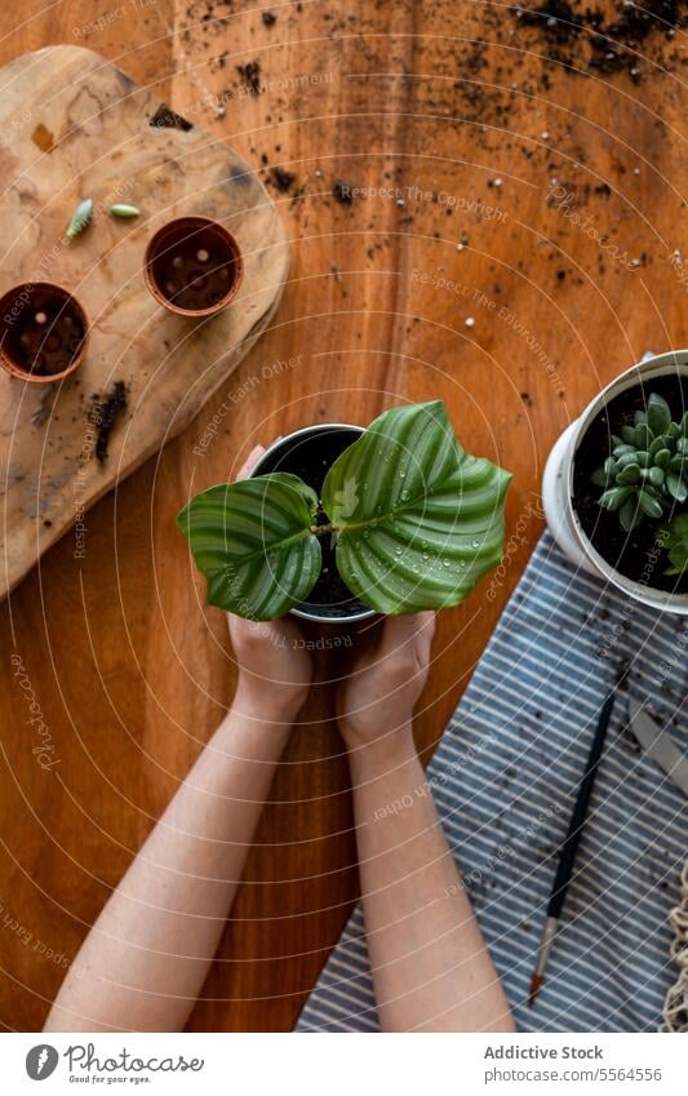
(1) How much does the black plastic plant pot at (313, 471) measure along its longest side in inches?
Solution: 4.7 inches
(2) Does the width of the small terracotta pot at (194, 266) exceed 1 inch? (Y/N)
Solution: Y
(3) How far off is the small terracotta pot at (194, 266) from whoever took this picture in inches?
Solution: 37.2 inches
